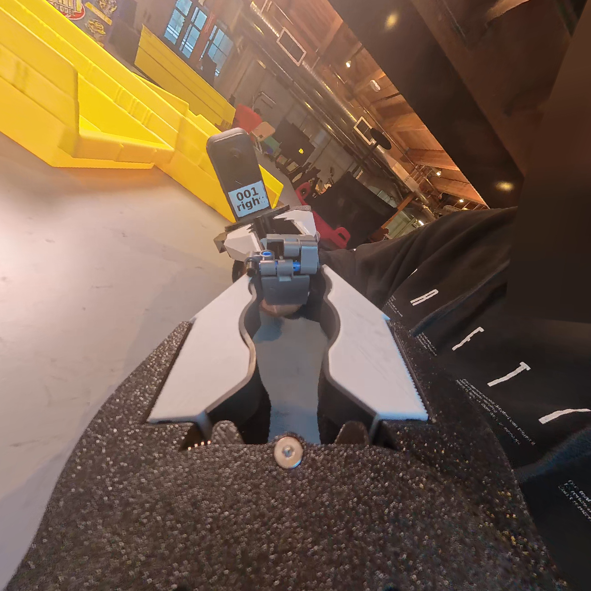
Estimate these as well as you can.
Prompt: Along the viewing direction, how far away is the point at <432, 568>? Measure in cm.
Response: It's about 3.8 cm away.

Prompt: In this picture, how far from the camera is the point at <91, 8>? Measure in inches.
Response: Depth: 16.9 in.

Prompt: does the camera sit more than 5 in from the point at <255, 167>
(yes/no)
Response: Yes.

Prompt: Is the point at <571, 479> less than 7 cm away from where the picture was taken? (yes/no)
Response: No.

